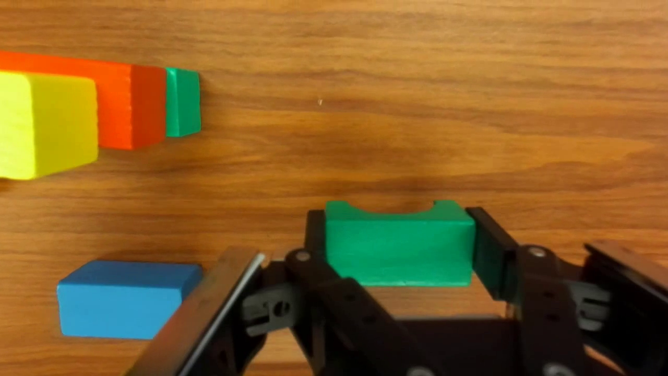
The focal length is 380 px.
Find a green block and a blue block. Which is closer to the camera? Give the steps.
Green block: at (399, 253), depth: about 15.6 cm
Blue block: at (120, 310), depth: about 18.6 cm
Comparison: 15.6 < 18.6
Closer: green block
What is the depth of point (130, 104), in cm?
13.8
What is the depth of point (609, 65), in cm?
19.5
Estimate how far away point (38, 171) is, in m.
0.113
